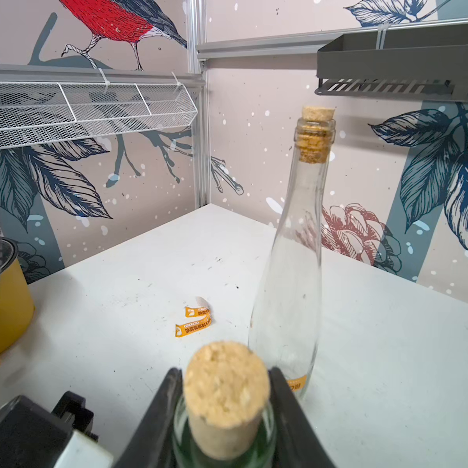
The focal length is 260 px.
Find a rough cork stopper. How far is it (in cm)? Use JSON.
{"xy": [316, 127], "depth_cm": 18.7}
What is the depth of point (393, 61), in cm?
36.0
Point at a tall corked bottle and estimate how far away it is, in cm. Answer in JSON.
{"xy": [287, 311], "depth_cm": 24.0}
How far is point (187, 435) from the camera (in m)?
0.069
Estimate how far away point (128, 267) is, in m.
0.580
